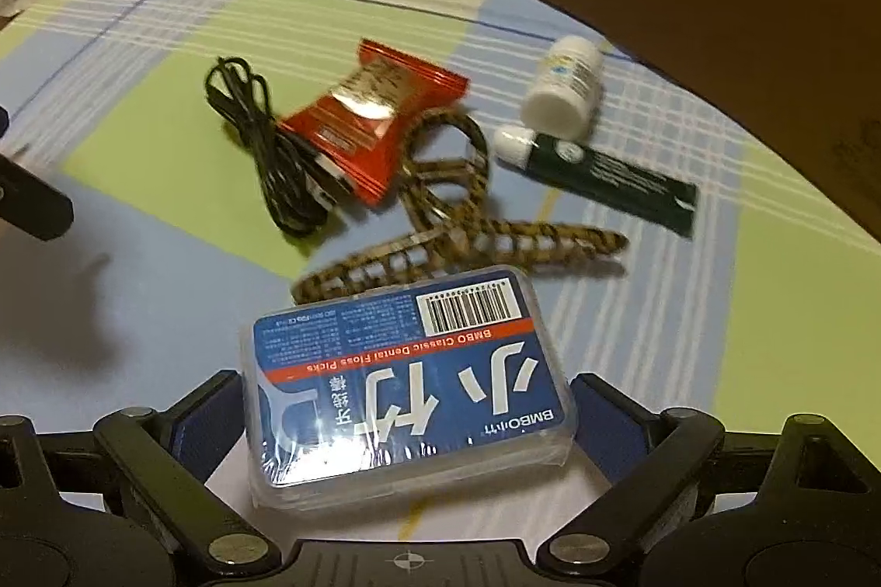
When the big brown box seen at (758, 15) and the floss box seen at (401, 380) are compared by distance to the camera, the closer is the floss box.
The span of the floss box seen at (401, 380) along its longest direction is 7 cm.
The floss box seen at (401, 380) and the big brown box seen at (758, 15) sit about 20 cm from each other.
